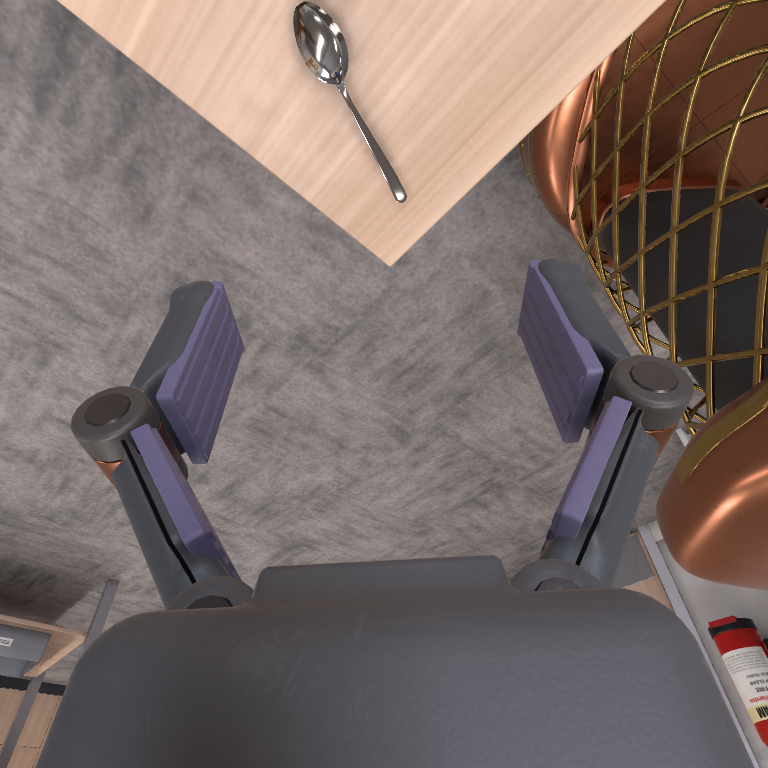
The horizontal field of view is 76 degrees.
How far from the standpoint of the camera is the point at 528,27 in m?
0.305

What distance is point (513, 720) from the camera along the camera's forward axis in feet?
0.151

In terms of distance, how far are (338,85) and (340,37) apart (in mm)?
25

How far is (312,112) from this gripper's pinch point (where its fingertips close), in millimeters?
265

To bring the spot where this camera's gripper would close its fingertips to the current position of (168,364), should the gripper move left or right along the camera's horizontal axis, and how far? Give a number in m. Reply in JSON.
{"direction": "left", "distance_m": 0.046}

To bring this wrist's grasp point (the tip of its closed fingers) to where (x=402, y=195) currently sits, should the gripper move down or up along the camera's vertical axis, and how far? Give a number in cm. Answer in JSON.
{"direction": "up", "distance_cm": 12.7}

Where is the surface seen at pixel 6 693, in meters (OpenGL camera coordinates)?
(-2.665, -2.185, -3.435)

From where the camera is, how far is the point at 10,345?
1.409m

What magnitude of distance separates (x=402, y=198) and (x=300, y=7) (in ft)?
0.441

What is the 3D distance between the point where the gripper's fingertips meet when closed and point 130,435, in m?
0.069

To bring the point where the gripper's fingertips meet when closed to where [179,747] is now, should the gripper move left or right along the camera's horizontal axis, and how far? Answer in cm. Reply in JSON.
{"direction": "left", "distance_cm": 1.8}

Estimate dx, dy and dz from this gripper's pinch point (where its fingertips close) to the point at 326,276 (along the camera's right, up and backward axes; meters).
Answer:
(-0.150, 0.265, -1.145)

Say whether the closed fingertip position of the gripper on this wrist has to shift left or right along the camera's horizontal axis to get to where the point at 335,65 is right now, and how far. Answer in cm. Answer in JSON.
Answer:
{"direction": "left", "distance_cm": 2.9}

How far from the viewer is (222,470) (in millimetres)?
1865

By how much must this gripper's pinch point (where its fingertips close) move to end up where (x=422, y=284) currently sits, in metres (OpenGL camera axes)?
(0.105, 0.249, -1.172)

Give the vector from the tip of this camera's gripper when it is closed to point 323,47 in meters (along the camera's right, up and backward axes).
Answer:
(-0.036, 0.194, -0.172)

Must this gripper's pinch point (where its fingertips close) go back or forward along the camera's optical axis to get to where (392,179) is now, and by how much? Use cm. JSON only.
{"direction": "forward", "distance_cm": 23.0}

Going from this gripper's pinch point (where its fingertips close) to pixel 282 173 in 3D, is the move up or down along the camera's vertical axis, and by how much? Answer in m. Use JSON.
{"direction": "up", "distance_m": 0.139}

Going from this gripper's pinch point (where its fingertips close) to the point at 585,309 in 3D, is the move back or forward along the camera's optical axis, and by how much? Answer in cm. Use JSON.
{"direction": "back", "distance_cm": 2.3}
